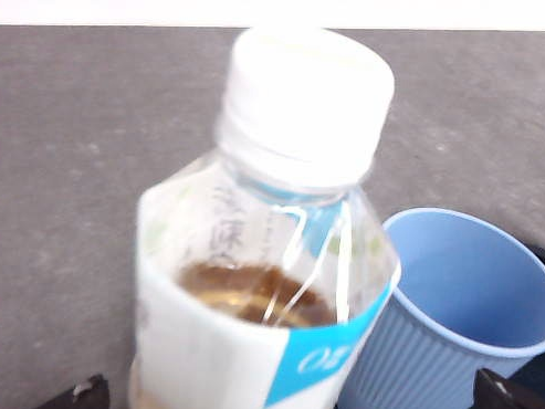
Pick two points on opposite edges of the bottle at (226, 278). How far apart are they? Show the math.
True span ~ 5.3 cm
Edges: (137, 274), (392, 286)
Span in pixels = sqrt((392 - 137)**2 + (286 - 274)**2) = 255 px
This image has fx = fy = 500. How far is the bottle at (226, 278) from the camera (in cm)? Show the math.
Distance from the camera = focal length * true span / span in pixels = 500 * 5.3 / 255 = 10.4 cm
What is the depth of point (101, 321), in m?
0.29
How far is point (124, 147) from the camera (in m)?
0.42
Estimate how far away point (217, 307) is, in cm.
9.8
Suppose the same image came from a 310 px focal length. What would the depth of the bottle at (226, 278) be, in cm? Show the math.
Distance from the camera = focal length * true span / span in pixels = 310 * 5.3 / 255 = 6.4 cm
